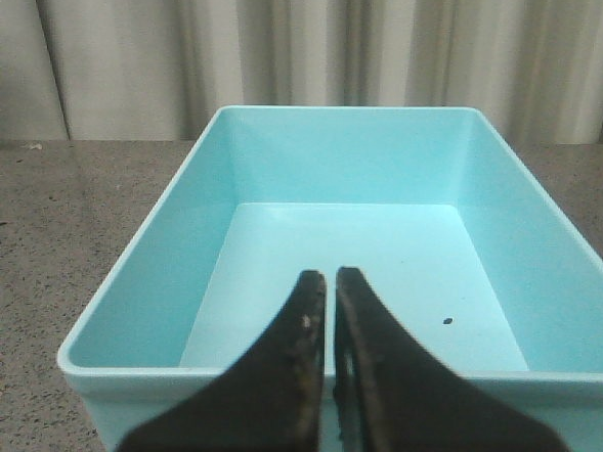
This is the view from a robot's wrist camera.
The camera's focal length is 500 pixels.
Along the gripper's pointing direction, the blue box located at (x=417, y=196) lies ahead of the fingertips by 36 cm.
Aligning the TCP with the blue box requires a shift to the right.
